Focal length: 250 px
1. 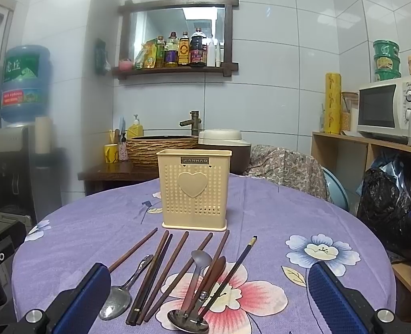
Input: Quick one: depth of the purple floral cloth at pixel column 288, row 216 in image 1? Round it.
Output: The depth of the purple floral cloth at pixel column 288, row 216 in image 1 is 54 centimeters.
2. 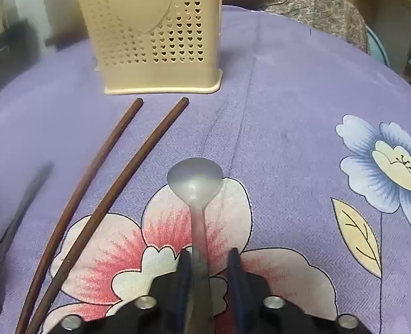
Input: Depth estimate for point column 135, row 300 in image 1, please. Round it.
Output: The depth of point column 135, row 300 in image 1 is 26 centimeters.
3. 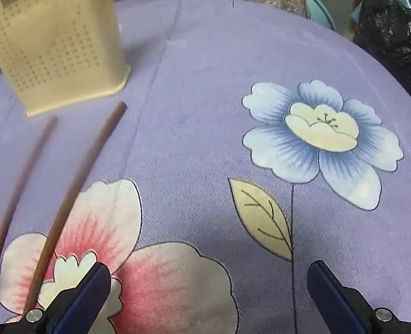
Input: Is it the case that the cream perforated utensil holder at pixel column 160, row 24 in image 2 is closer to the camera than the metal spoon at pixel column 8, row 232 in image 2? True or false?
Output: false
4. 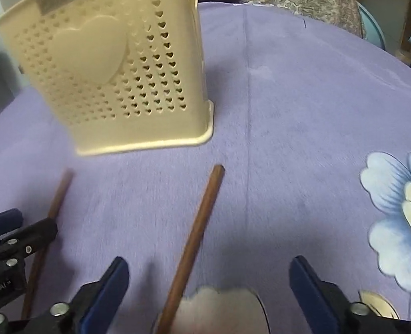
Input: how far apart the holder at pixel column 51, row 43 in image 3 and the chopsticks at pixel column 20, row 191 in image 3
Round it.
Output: The distance of the holder at pixel column 51, row 43 in image 3 from the chopsticks at pixel column 20, row 191 in image 3 is about 14 centimeters.
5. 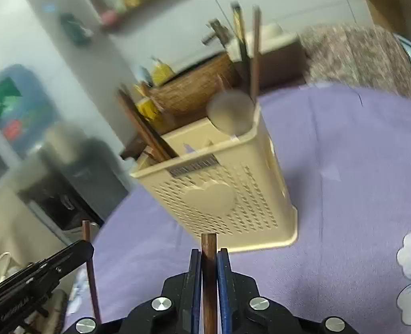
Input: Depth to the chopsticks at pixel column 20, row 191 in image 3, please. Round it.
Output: From where the picture was taken, the chopsticks at pixel column 20, row 191 in image 3 is about 16 centimeters away.
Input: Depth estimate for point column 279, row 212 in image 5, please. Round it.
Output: The distance between the lens and point column 279, row 212 in image 5 is 24 centimeters.
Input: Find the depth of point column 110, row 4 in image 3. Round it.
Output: The range from the camera to point column 110, row 4 in image 3 is 19 centimeters.
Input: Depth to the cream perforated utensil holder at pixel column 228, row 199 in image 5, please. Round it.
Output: The photo places the cream perforated utensil holder at pixel column 228, row 199 in image 5 at a depth of 24 centimeters.
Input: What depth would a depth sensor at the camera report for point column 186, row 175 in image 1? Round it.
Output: Point column 186, row 175 in image 1 sits 46 centimeters from the camera.
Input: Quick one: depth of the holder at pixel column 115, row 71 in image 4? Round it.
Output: Along the camera's viewing axis, the holder at pixel column 115, row 71 in image 4 is 15 centimeters out.
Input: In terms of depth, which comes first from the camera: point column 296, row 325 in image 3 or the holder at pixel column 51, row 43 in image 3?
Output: In the depth comparison of point column 296, row 325 in image 3 and the holder at pixel column 51, row 43 in image 3, the closer one is point column 296, row 325 in image 3.
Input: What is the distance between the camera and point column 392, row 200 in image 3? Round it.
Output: Point column 392, row 200 in image 3 is at a depth of 13 centimeters.
